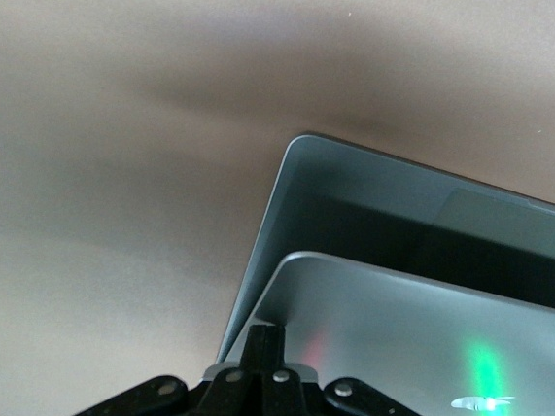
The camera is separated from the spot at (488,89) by 161 mm.
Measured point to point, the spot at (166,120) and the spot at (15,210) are 97 mm apart.
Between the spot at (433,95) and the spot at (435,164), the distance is 35 mm.
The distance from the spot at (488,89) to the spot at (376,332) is 119 mm.
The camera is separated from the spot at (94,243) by 206 mm.
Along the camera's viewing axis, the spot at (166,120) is 169 mm out.
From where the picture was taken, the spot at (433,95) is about 163 mm away.
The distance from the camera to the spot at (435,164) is 181 mm.
